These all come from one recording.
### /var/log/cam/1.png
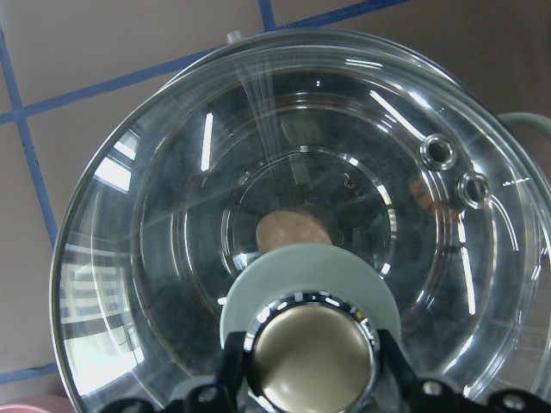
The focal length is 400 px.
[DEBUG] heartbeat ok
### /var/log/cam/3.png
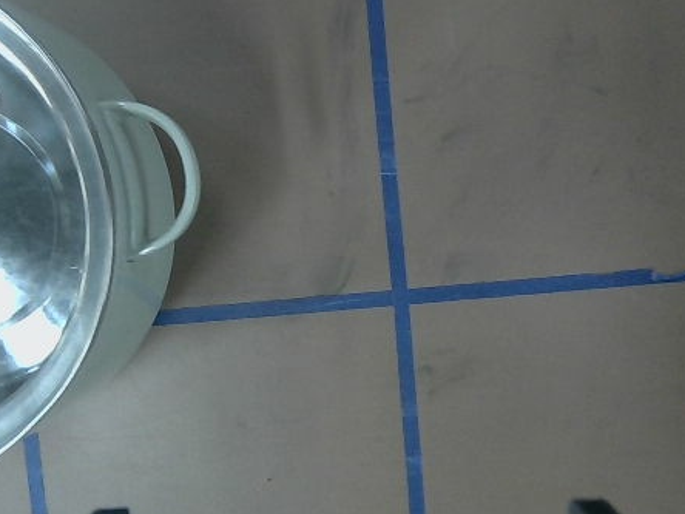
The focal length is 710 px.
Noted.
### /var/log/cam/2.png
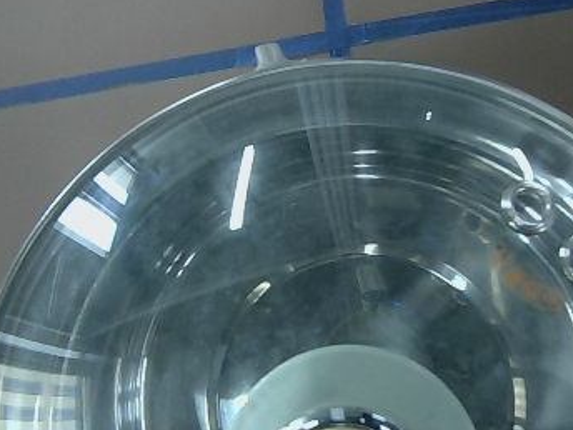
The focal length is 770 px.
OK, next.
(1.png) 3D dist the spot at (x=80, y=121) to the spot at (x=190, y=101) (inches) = 7.7
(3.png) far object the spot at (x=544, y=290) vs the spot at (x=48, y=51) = spot at (x=544, y=290)
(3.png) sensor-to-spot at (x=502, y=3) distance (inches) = 16.8
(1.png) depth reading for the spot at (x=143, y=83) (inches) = 13.8
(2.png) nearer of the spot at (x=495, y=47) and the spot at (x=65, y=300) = spot at (x=65, y=300)
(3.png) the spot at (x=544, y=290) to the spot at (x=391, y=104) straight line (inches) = 5.8
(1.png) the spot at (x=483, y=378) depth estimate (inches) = 8.0
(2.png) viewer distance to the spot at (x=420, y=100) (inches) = 9.3
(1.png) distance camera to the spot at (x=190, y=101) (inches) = 8.4
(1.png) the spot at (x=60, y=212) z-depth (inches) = 14.3
